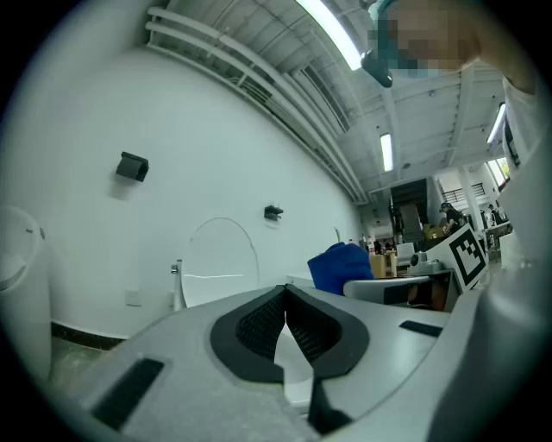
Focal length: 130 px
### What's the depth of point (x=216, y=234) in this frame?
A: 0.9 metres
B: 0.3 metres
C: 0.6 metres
C

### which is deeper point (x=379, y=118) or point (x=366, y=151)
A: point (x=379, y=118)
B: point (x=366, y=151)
B

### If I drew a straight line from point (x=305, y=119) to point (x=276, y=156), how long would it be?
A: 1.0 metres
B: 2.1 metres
A

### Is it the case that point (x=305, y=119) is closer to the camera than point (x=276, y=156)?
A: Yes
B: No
B

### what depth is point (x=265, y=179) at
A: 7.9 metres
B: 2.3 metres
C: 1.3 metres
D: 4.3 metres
C

